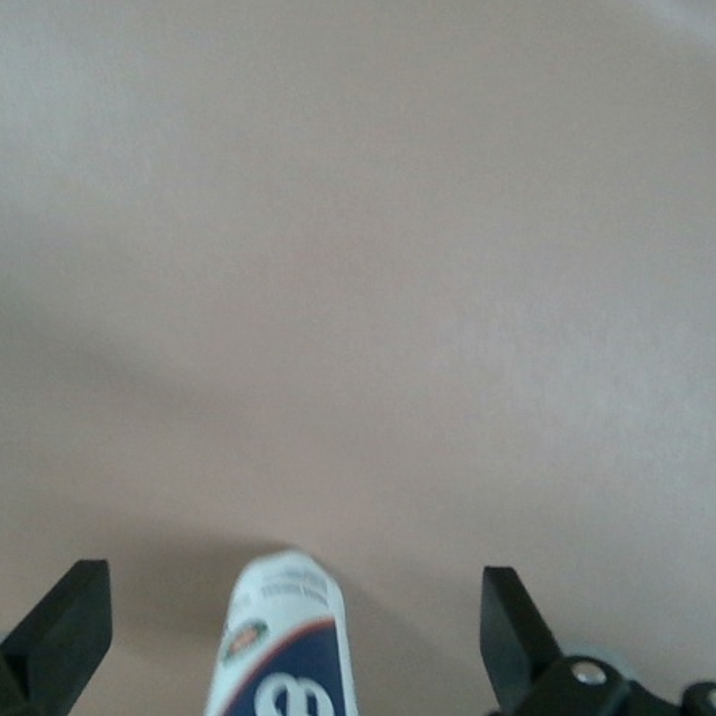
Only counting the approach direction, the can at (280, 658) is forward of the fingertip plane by 12.3 cm.
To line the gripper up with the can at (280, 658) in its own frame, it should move 1.6 cm left and 8.7 cm down.
